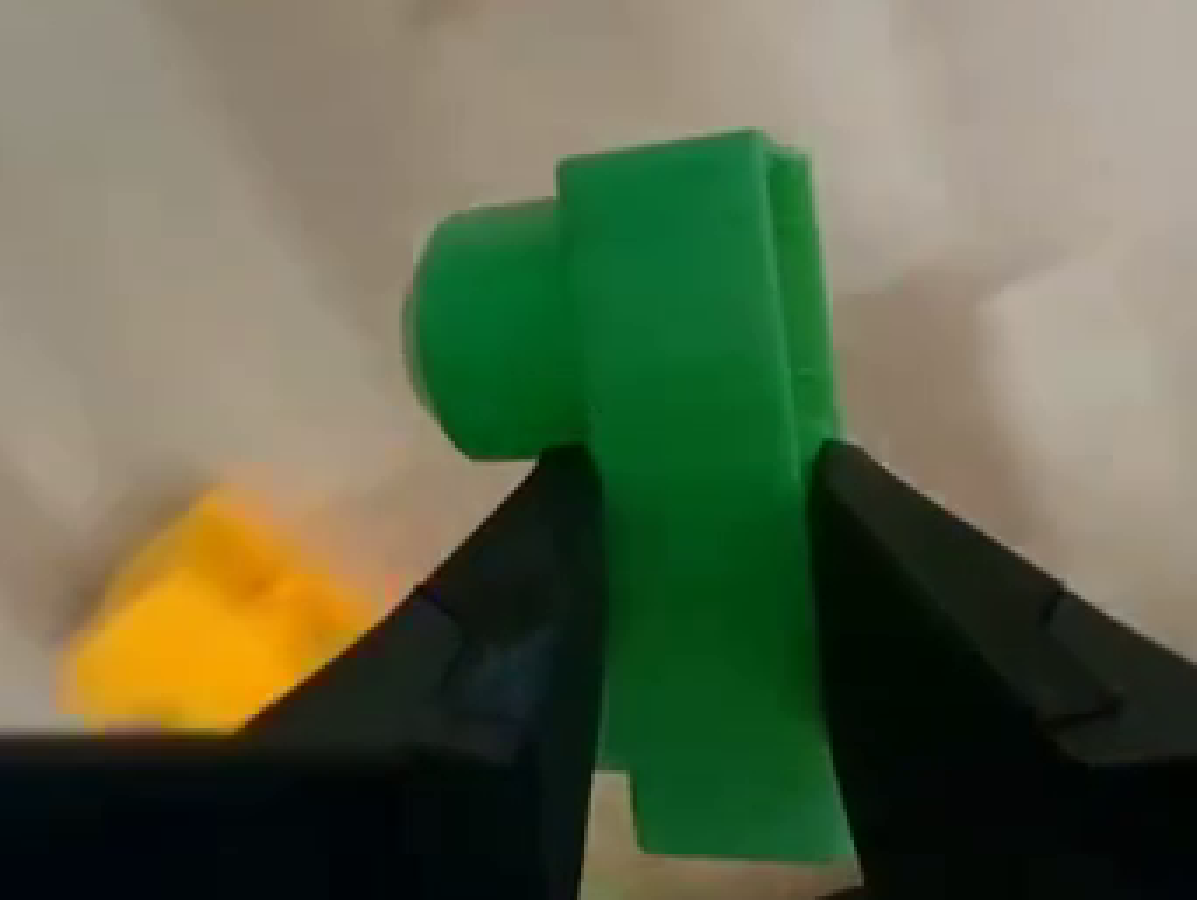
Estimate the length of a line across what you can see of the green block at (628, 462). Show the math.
True span ≈ 6.1 cm
Opposite edges: (607, 157), (656, 849)
Span in pixels = √((656 - 607)² + (849 - 157)²) = 694 px
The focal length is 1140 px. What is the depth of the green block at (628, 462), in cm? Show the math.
Distance from the camera = focal length · true span / span in pixels = 1140 · 6.1 / 694 = 10.0 cm
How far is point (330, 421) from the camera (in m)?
0.28
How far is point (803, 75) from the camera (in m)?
0.26
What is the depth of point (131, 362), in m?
0.27
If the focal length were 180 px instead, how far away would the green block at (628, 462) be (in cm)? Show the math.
Distance from the camera = focal length · true span / span in pixels = 180 · 6.1 / 694 = 1.6 cm
